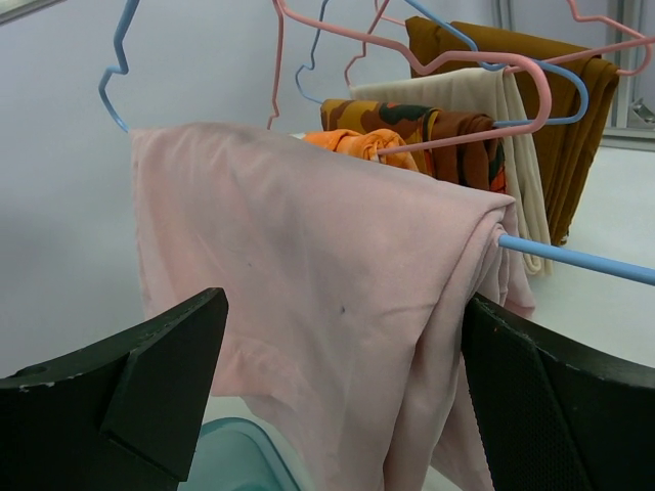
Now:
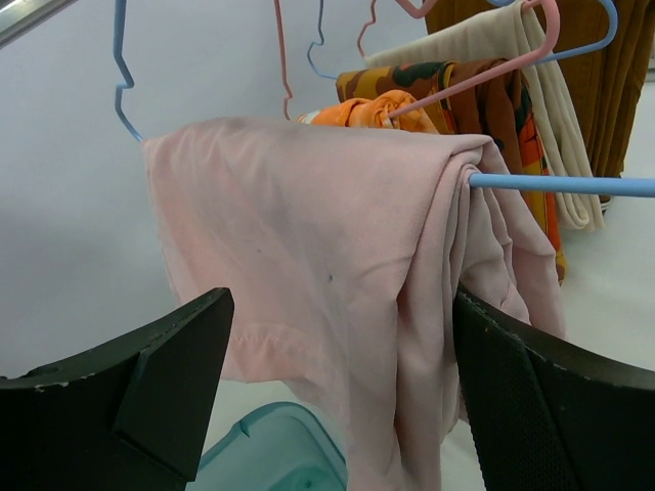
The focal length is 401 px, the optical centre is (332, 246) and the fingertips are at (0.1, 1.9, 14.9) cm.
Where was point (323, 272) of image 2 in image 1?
[335, 303]
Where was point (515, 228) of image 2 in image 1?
[510, 280]
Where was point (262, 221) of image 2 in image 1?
[262, 237]
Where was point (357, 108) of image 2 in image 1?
[346, 140]
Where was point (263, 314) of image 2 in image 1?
[240, 327]
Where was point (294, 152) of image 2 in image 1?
[317, 179]
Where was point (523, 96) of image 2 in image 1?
[498, 150]
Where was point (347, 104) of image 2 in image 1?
[336, 134]
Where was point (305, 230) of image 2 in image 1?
[319, 258]
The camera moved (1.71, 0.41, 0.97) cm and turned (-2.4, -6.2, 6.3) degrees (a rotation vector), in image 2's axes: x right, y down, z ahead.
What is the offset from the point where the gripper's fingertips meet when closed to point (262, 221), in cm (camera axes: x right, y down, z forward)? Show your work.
Match in image 1: (262, 237)
Lens distortion: small
Corrected for the turn = (262, 237) rotated by (2.4, 6.2, -6.3) degrees = (304, 226)
Disparity in x = 304 − 262 = 42 px
Pixels from centre = 304 − 332 = -28 px
Depth = (focal length × move right − pixels from centre × move ahead) / disparity = (401 × 1.71 − (-28) × 0.97) / 42 = (685.71 − (-27.16)) / 42 = 712.87 / 42 = 17.0 cm
Right of the camera = (x − centre x) × depth / focal length = (262 − 332) × 17.0 / 401 = -3.0 cm
Down from the camera = (y − centre y) × depth / focal length = (221 − 246) × 17.0 / 401 = -1.1 cm
From the fingertips = (right, down, depth) − fingertips = (-3.0, -1.1, 17.0) − (0.1, 1.9, 14.9) = (-3.1, -3.0, 2.1) cm
Would closing now pinch that exact spot? no
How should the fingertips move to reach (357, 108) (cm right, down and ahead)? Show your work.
Match in image 1: (346, 140)
Lens distortion: small
Corrected for the turn = (346, 140) rotated by (2.4, 6.2, -6.3) degrees = (377, 118)
Disparity in x = 377 − 357 = 20 px
Pixels from centre = 377 − 332 = 45 px
Depth = (focal length × move right − pixels from centre × move ahead) / disparity = (401 × 1.71 − 45 × 0.97) / 20 = (685.71 − 43.65) / 20 = 642.06 / 20 = 32.1 cm
Right of the camera = (x − centre x) × depth / focal length = (357 − 332) × 32.1 / 401 = 2.0 cm
Down from the camera = (y − centre y) × depth / focal length = (108 − 246) × 32.1 / 401 = -11.0 cm
From the fingertips = (right, down, depth) − fingertips = (2.0, -11.0, 32.1) − (0.1, 1.9, 14.9) = (1.9, -12.9, 17.2) cm
Would closing now pinch that exact spot? no
